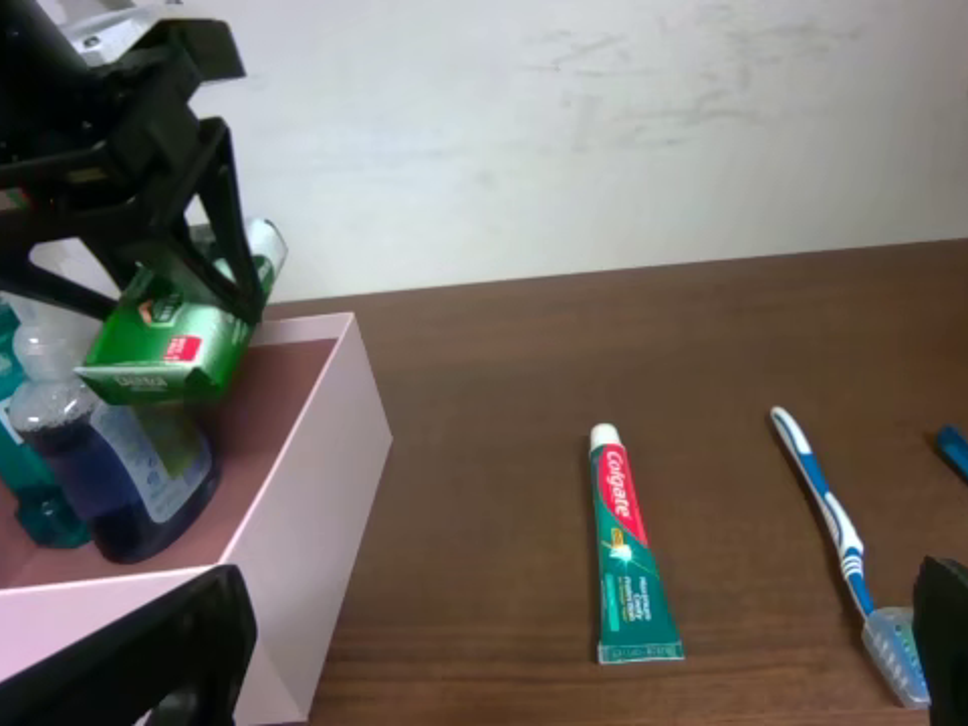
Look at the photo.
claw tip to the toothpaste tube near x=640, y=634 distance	0.20 metres
